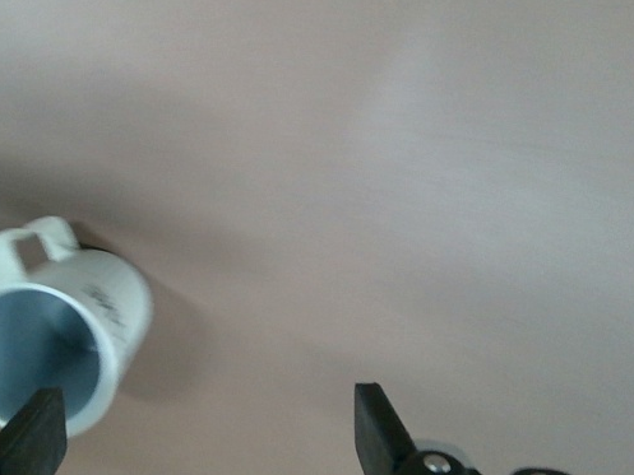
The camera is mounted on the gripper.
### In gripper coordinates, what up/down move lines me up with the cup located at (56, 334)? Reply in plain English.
In gripper coordinates, the vertical correction needed to align with the cup located at (56, 334) is 40 mm down.

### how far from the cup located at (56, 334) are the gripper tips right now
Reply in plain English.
The cup located at (56, 334) is located 203 mm from the end effector's fingertips.

